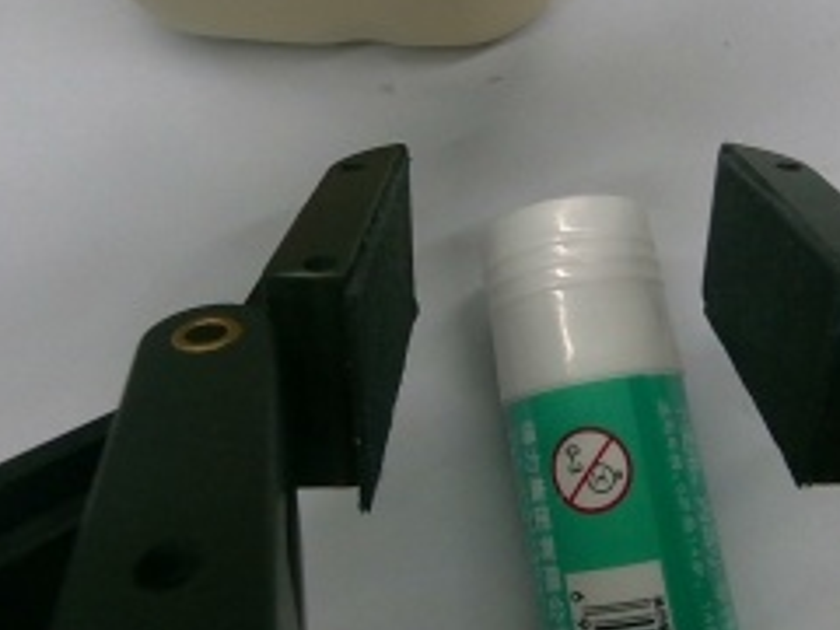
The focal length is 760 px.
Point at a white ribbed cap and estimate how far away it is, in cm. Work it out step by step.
Location: (579, 327)
Edges: (556, 200), (590, 379)
Apparent size = √((590 − 556)² + (379 − 200)²) = 182 px
True size ≈ 2.5 cm
Depth = focal length × true size / apparent size = 760 × 2.5 / 182 = 10.4 cm
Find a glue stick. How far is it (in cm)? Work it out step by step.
Location: (617, 512)
Edges: (514, 456), (689, 421)
Apparent size = √((689 − 514)² + (456 − 421)²) = 178 px
True size ≈ 2.3 cm
Depth = focal length × true size / apparent size = 760 × 2.3 / 178 = 9.8 cm
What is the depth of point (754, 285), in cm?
8.8
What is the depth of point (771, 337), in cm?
8.5
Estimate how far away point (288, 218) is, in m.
0.13
